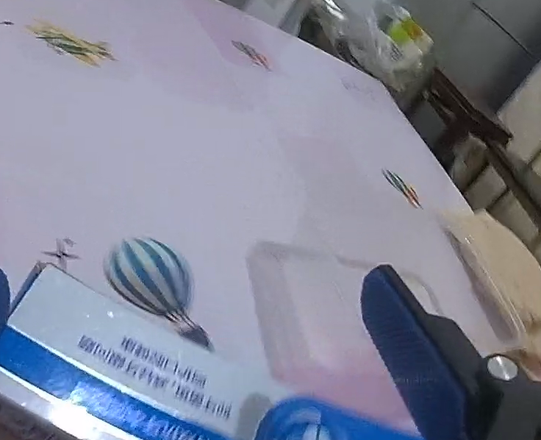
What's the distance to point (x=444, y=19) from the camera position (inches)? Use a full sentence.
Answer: Looking through the camera, point (x=444, y=19) is about 70.1 in away.
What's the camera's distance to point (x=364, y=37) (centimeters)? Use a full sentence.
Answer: The range from the camera to point (x=364, y=37) is 163.6 cm.
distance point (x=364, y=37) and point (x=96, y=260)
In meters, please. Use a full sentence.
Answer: A string stretched from point (x=364, y=37) to point (x=96, y=260) would measure 1.682 m.
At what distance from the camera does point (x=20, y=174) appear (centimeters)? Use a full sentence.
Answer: In this image, the depth of point (x=20, y=174) is roughly 18.0 cm.
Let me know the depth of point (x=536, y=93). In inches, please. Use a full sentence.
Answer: The estimated depth of point (x=536, y=93) from the camera is 66.9 in.
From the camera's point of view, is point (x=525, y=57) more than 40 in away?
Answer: yes
